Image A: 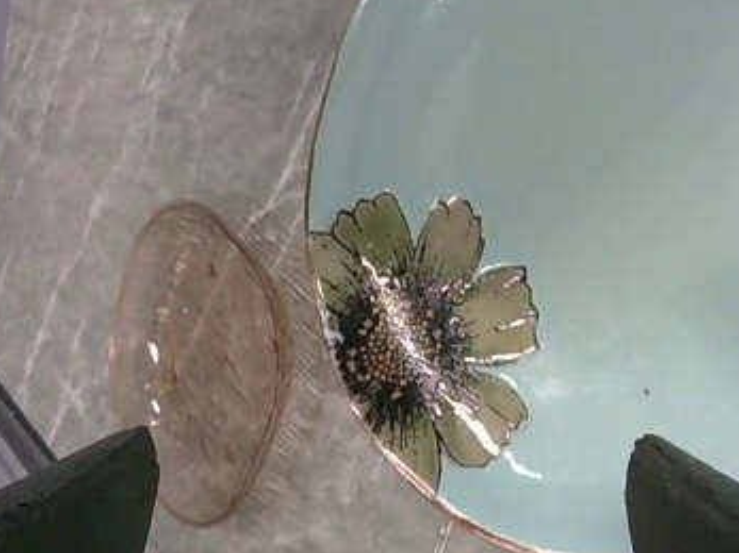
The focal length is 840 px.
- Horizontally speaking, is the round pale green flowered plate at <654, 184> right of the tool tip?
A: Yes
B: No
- A
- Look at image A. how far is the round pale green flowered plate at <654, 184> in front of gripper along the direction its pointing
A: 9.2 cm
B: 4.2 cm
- A
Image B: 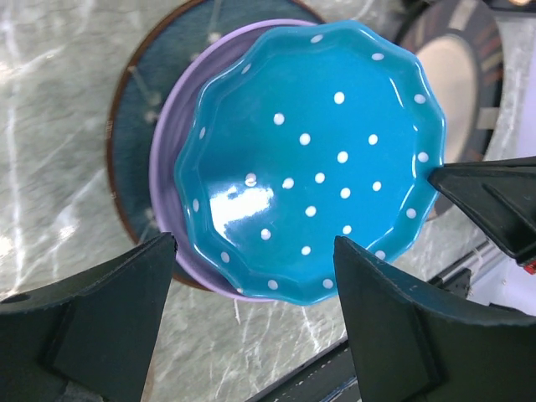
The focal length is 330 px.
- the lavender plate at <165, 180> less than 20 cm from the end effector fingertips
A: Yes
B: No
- A
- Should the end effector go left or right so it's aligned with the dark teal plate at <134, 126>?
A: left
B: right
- A
